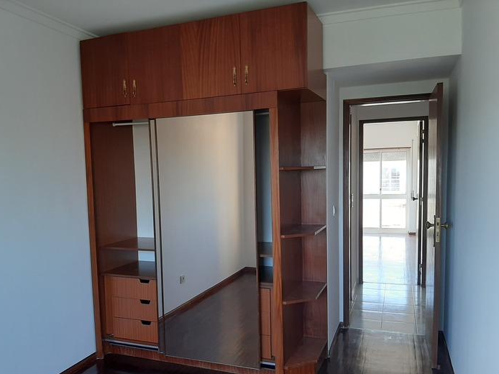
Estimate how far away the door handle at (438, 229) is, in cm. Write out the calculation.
Endpoints: (447, 222), (434, 242)
True size ~ 17.2 cm
Size in pixels = sqrt((447 - 434)**2 + (242 - 222)**2) = 24 px
Focal length ~ 450 px
Distance from the camera = focal length * true size / size in pixels = 450 * 17.2 / 24 = 322.5 cm
